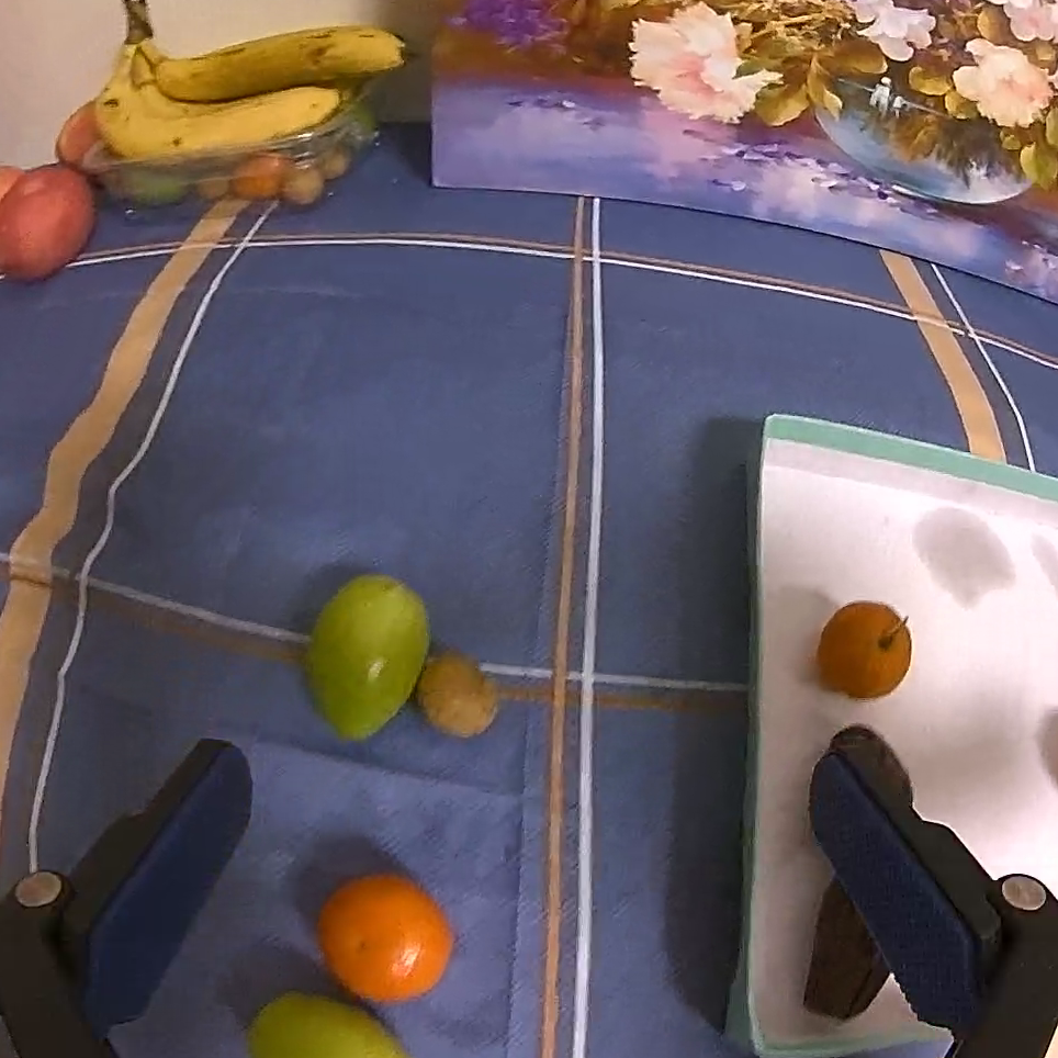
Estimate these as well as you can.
Cutting the print down the middle and keeping only the right piece, would you still have most of the flower painting?
(A) yes (B) no
-> A
To push the flower painting toward the green fruit at (370, 634), which side of the flower painting does my hand go on, left or right, from the camera's view?
(A) right (B) left
-> A
If the screen darkens row by row starting at the bottom, which of the flower painting or the green fruit at (370, 634) goes dark first?
(A) the green fruit (B) the flower painting
-> A
Cutting a taut straight cable from the camera to each object, which object, the flower painting or the orange at (382, 926), gets the shorter cable?
(A) the orange (B) the flower painting
-> A
If each object's y is its pixel distance from the top edge of the image, which is nearer zero, the orange at (382, 926) or the green fruit at (370, 634)?
(A) the orange (B) the green fruit
-> B
